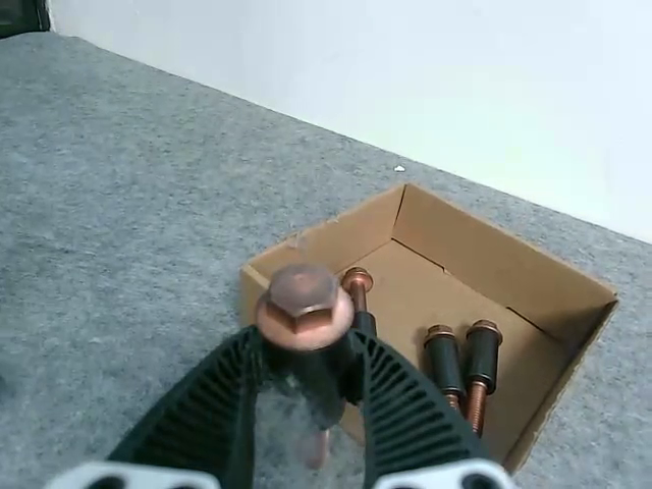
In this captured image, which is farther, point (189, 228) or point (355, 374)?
point (189, 228)

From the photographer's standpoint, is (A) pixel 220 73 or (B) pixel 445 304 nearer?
(B) pixel 445 304

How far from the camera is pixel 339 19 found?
0.446m

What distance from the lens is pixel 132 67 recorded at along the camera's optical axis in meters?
0.589

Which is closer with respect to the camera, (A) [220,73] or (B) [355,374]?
(B) [355,374]

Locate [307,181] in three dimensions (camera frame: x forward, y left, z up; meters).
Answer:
(0.418, 0.028, 0.058)

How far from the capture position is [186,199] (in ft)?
1.217

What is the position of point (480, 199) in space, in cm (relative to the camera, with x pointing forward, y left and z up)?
(43.1, -13.4, 4.3)

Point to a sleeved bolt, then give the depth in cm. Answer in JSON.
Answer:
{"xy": [305, 311], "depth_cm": 9.6}

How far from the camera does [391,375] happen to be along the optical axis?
10.2 centimetres

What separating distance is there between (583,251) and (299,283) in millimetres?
354

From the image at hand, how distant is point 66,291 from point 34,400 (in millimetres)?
76

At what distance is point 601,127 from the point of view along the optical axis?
38.4 centimetres

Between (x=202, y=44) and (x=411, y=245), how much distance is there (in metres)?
0.373

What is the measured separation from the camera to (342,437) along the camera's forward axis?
0.226 meters

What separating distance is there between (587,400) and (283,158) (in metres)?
0.321

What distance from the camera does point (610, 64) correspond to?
0.360 metres

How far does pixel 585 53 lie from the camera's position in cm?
36.5
